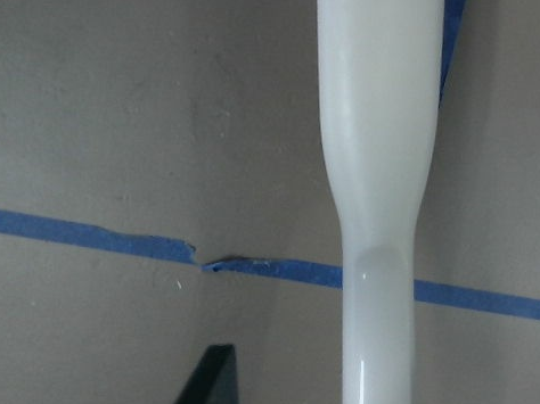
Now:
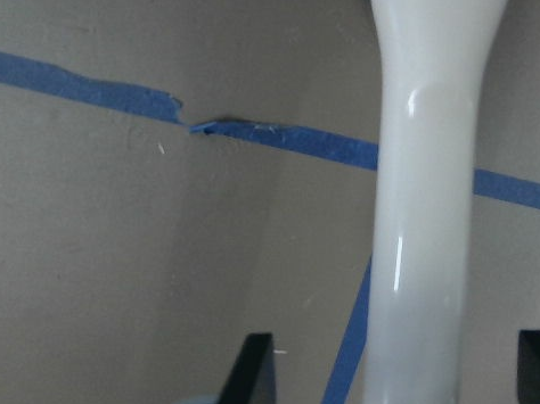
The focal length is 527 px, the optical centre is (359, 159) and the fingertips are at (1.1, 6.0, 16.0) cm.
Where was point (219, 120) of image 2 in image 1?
[224, 259]
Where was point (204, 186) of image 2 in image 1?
[214, 312]
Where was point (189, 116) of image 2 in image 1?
[201, 257]
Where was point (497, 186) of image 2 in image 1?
[456, 296]
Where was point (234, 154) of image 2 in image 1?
[237, 285]
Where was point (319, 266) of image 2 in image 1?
[312, 373]
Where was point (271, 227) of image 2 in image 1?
[270, 342]
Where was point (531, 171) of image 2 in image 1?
[484, 282]
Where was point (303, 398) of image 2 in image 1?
out of view
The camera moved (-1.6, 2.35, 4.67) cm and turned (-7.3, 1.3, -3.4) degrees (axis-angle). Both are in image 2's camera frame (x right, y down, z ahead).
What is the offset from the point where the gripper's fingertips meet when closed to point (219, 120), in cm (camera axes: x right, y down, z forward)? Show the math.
Match in image 1: (224, 259)
Lens distortion: small
With the camera's turn undone = (224, 259) rotated by (7.3, -1.3, 3.4) degrees = (210, 183)
Shift in y = 183 − 120 = 63 px
Pixels from centre = 183 − 159 = 24 px
Depth = (focal length × move down − pixels from centre × move ahead) ÷ shift = (527 × 2.35 − 24 × 4.67) ÷ 63 = (1238.45 − 112.08) ÷ 63 = 1126.37 ÷ 63 = 17.9 cm
Right of the camera = (x − centre x) × depth ÷ focal length = (219 − 359) × 17.9 ÷ 527 = -4.8 cm
Down from the camera = (y − centre y) × depth ÷ focal length = (120 − 159) × 17.9 ÷ 527 = -1.3 cm
Offset = (right, down, depth) − fingertips = (-4.8, -1.3, 17.9) − (1.1, 6.0, 16.0) = (-5.9, -7.3, 1.9) cm
Between the fingers? no
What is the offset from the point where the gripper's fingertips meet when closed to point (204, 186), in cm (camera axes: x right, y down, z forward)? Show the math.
Match in image 1: (214, 312)
Lens distortion: small
With the camera's turn undone = (214, 312) rotated by (7.3, -1.3, 3.4) degrees = (198, 233)
Shift in y = 233 − 186 = 47 px
Pixels from centre = 233 − 159 = 74 px
Depth = (focal length × move down − pixels from centre × move ahead) ÷ shift = (527 × 2.35 − 74 × 4.67) ÷ 47 = (1238.45 − 345.58) ÷ 47 = 892.87 ÷ 47 = 19.0 cm
Right of the camera = (x − centre x) × depth ÷ focal length = (204 − 359) × 19.0 ÷ 527 = -5.6 cm
Down from the camera = (y − centre y) × depth ÷ focal length = (186 − 159) × 19.0 ÷ 527 = 1.0 cm
Offset = (right, down, depth) − fingertips = (-5.6, 1.0, 19.0) − (1.1, 6.0, 16.0) = (-6.7, -5.0, 3.0) cm
Between the fingers? no
